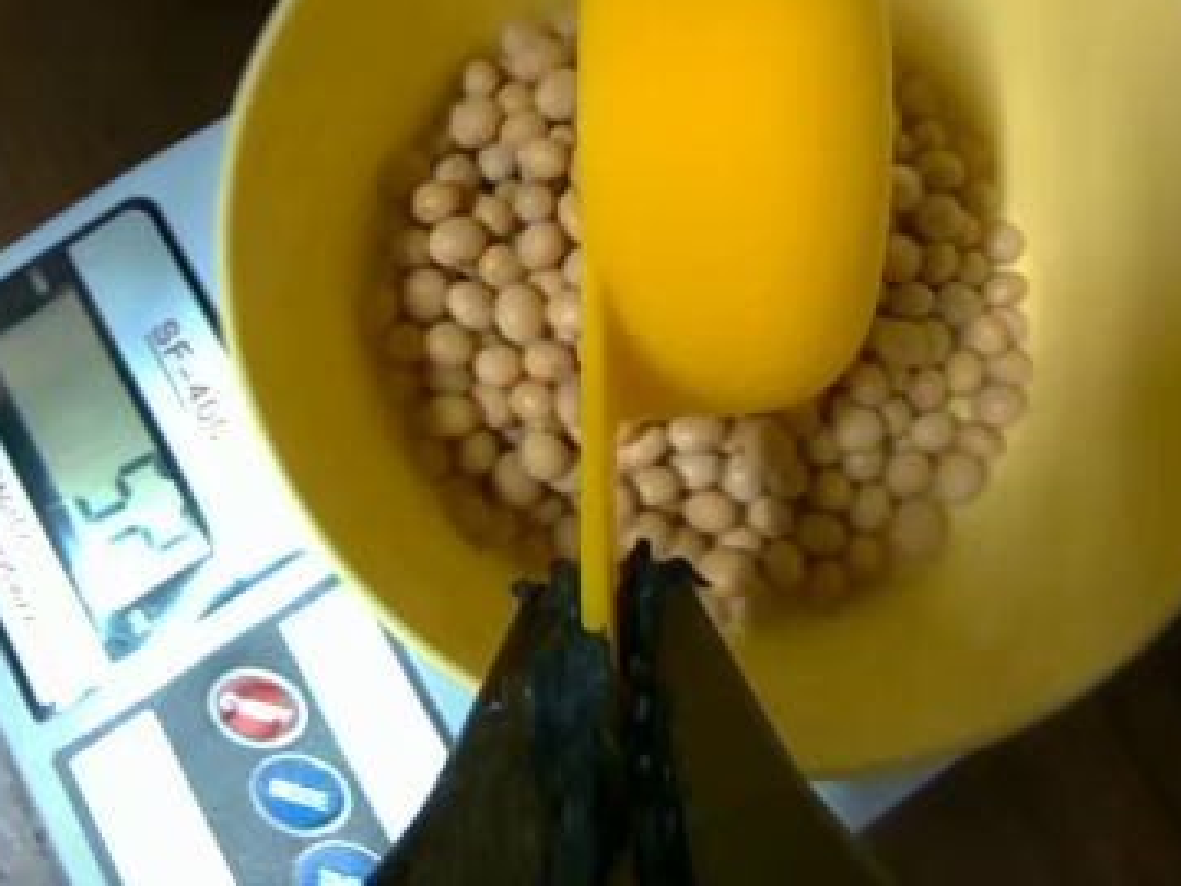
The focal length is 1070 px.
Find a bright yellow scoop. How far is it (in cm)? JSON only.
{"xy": [736, 60], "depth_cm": 9.9}
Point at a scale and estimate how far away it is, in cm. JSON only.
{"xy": [227, 723], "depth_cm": 16.4}
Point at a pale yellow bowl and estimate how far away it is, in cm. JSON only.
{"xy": [1057, 18], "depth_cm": 13.8}
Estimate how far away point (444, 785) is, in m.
0.067
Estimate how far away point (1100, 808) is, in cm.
17.8
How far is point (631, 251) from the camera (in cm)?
9.9
